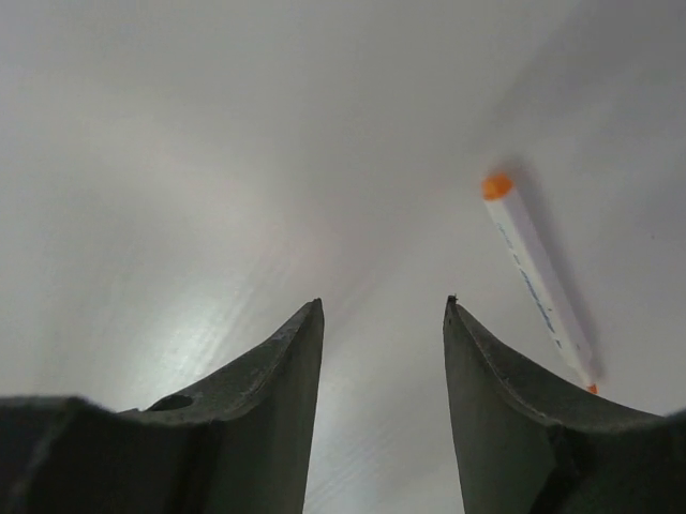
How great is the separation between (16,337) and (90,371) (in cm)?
5.0

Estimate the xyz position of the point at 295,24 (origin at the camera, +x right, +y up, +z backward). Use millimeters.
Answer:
(-18, 91, -182)

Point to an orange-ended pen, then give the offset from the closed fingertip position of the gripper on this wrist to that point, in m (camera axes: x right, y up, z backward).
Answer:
[536,273], offset (0.069, 0.010, -0.042)

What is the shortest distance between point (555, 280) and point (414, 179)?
0.248 ft

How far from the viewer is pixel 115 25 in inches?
7.97

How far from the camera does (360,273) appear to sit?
0.714 ft

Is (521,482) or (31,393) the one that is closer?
(521,482)

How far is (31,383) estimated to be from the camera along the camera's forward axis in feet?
1.033

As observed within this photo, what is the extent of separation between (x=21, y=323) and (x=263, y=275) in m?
0.166

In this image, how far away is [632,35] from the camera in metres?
0.151

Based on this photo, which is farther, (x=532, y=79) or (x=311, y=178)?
(x=311, y=178)

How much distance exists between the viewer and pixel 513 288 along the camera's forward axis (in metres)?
0.199

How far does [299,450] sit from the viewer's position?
105 mm

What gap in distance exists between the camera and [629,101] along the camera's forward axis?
159 mm

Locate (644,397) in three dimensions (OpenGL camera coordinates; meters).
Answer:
(0.142, -0.066, -0.203)

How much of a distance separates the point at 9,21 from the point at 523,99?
0.731 ft

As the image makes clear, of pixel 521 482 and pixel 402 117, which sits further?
pixel 402 117

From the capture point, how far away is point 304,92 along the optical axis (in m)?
0.191
